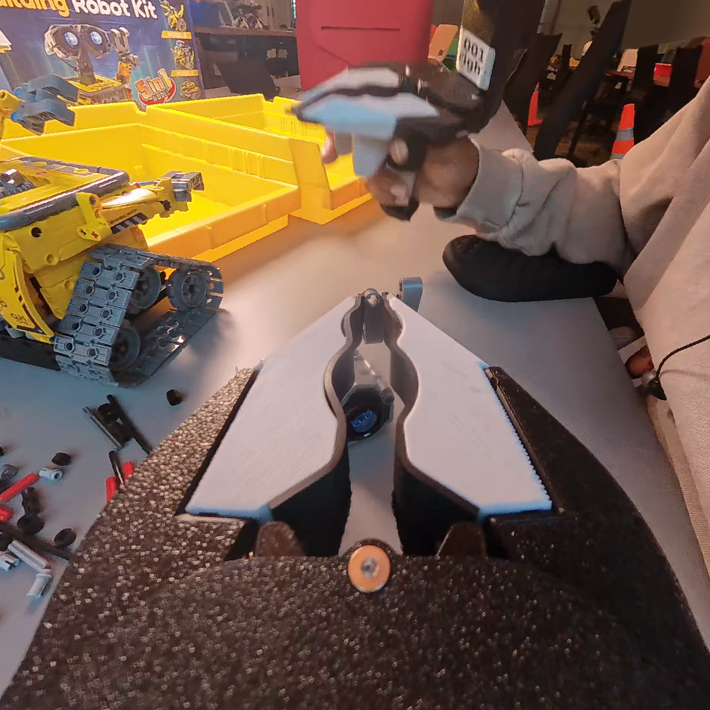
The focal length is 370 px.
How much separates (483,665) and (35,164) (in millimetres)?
350

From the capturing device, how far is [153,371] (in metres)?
0.275

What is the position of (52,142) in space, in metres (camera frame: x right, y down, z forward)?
(-0.362, -0.258, 0.456)

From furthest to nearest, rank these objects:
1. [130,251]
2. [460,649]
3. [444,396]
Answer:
[130,251] > [444,396] > [460,649]

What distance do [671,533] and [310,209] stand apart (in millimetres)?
460

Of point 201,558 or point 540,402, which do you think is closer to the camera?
point 201,558

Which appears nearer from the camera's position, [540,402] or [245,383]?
[245,383]

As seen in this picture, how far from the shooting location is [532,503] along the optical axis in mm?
64

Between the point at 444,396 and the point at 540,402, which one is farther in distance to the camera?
the point at 540,402

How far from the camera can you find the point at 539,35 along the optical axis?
8.384 ft

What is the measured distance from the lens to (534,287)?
13.94 inches

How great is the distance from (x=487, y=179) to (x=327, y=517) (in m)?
0.327

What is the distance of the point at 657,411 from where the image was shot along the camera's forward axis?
0.245 meters

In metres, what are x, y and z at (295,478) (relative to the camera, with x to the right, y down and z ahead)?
(-0.011, 0.023, 0.071)

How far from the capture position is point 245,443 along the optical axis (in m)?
0.078

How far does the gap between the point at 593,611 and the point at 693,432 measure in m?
0.210

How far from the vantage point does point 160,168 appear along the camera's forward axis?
1.771 feet

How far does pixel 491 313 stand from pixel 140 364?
0.299 metres

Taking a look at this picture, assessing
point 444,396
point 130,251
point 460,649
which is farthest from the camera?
point 130,251

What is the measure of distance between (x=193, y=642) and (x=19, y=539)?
0.672 ft

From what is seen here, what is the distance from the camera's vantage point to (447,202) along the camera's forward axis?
332mm

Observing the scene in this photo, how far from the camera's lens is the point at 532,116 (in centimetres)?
329.2

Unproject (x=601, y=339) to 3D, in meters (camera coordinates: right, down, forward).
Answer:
(0.227, -0.014, 0.318)
